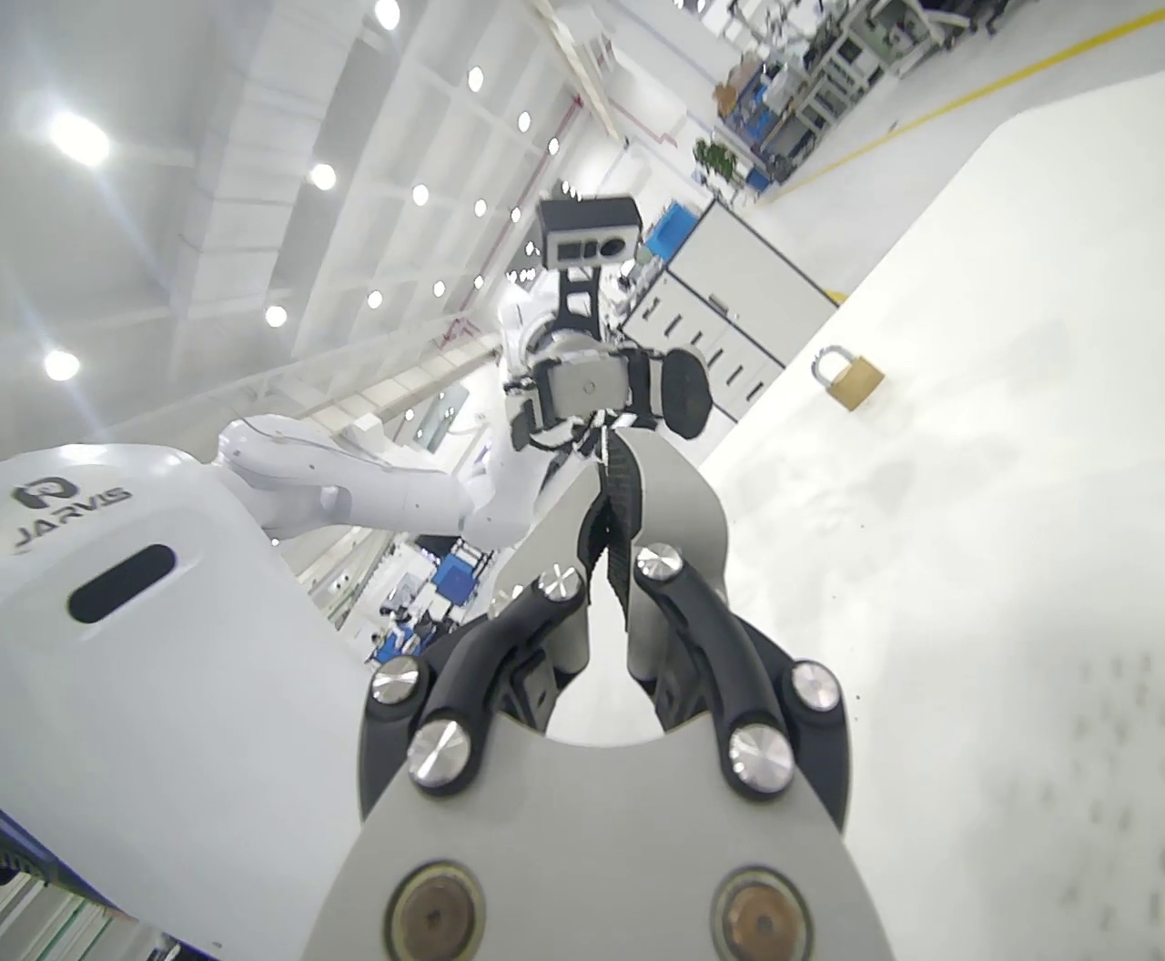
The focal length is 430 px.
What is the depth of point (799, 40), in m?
4.663
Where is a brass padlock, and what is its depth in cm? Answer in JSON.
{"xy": [859, 379], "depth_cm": 40.5}
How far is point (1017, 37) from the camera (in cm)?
225.6
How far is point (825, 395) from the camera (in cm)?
48.4
